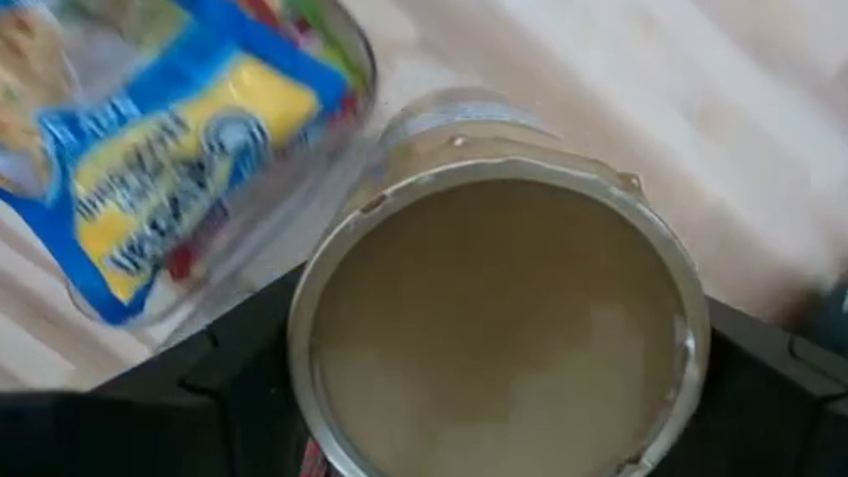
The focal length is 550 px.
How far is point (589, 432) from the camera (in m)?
0.083
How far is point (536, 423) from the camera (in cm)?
8.3
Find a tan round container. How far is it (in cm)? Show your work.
Pixel: (501, 321)
Edge pixels: (329, 234), (676, 438)
Size in pixels = √((676 - 329)² + (438 - 234)²) = 403 px
Real size ≈ 5.8 cm
Depth = focal length × real size / size in pixels = 550 × 5.8 / 403 = 7.9 cm
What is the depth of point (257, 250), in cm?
33.4
